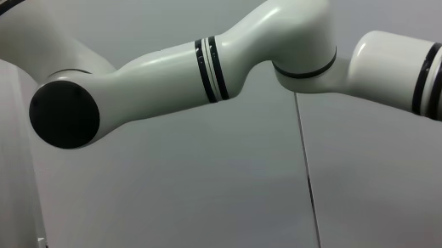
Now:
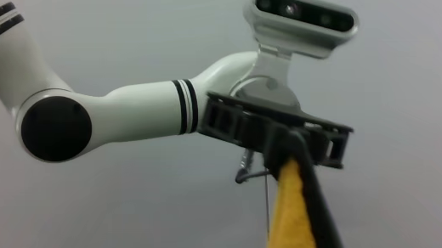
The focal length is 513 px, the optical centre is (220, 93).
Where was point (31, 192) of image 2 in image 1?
[75, 163]
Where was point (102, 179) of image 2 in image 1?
[141, 143]
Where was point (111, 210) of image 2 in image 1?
[154, 172]
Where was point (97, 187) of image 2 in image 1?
[137, 151]
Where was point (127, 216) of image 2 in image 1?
[169, 176]
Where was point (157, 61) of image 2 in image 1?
[181, 22]
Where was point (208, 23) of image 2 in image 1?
out of view
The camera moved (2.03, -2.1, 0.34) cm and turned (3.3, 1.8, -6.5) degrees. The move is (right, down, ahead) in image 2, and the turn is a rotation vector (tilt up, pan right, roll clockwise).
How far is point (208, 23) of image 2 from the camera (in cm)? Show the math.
In image 1: out of view, so can't triangulate
Estimated depth ≈ 76.1 cm
